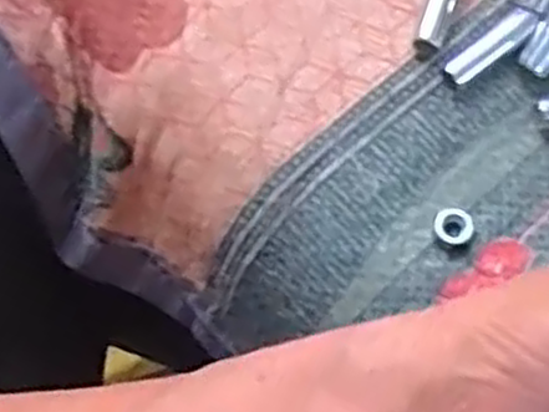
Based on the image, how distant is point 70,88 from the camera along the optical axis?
38.3 centimetres

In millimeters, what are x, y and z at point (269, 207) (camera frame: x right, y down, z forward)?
(-1, 0, 334)

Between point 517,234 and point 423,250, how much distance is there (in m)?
0.035

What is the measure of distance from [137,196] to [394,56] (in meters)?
0.111

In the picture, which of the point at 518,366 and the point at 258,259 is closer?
the point at 518,366

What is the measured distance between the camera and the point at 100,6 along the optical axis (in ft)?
1.189

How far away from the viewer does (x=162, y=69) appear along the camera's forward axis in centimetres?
34.7

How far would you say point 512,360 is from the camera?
0.243 m

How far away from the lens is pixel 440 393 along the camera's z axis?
0.825 ft

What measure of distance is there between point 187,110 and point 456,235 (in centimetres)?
10.5

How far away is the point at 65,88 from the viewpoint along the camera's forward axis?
0.381m

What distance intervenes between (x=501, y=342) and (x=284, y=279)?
0.109 m

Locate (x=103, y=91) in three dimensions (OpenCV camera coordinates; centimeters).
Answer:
(-6.1, -4.1, 35.9)

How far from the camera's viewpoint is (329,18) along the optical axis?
34.4cm

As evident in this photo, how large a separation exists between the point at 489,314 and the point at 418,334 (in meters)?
0.021

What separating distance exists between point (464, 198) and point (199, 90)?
10.1 cm

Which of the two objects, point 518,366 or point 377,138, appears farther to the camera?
point 377,138

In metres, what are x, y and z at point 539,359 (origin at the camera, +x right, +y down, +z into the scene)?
(0.069, 0.040, 0.240)

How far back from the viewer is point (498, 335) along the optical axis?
9.64 inches

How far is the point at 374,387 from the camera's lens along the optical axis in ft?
0.850
